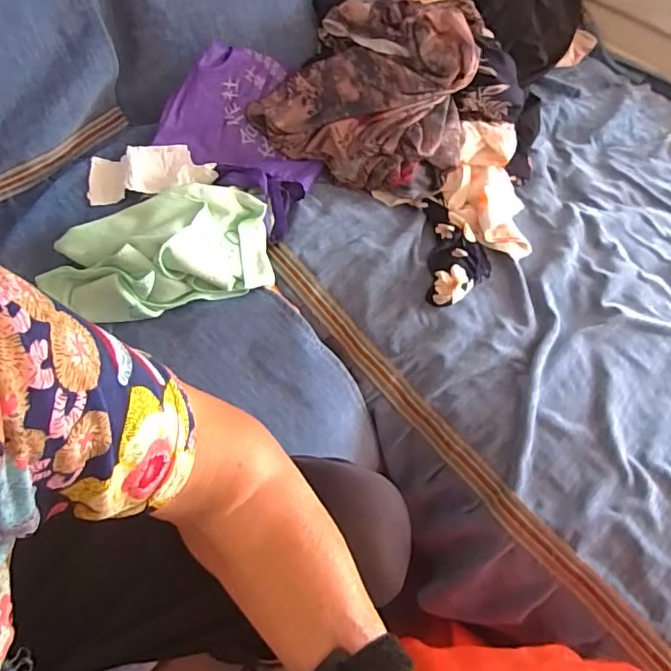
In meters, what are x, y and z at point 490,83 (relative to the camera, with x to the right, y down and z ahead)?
(0.199, -0.327, 0.686)

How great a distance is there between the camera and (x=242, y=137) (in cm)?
67.8

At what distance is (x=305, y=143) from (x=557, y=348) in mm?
388

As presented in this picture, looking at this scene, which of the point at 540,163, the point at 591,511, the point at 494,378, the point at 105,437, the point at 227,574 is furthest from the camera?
the point at 540,163

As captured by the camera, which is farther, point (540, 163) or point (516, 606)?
point (540, 163)

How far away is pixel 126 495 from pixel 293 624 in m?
0.124

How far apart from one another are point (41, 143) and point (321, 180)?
0.349 m

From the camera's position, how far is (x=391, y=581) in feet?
1.297

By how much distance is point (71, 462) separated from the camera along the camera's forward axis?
0.221m

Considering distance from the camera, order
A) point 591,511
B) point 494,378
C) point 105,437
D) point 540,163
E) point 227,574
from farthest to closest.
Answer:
1. point 540,163
2. point 494,378
3. point 591,511
4. point 227,574
5. point 105,437

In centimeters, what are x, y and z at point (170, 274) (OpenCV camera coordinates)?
(-16.9, -6.2, 52.9)

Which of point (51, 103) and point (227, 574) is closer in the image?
point (227, 574)

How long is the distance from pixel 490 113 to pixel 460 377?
362mm

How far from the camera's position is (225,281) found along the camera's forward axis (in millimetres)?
550

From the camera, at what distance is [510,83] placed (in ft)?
2.250

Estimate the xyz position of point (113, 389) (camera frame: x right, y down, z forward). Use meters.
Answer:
(-0.099, 0.024, 0.233)

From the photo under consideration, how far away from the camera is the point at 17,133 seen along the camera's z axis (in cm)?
59.6

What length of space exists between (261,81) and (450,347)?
0.416 metres

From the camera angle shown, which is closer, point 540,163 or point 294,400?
point 294,400

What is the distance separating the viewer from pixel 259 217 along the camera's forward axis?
59.9 centimetres

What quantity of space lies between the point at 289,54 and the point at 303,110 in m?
0.121

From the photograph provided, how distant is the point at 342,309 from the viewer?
617 millimetres

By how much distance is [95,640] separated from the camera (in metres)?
0.386
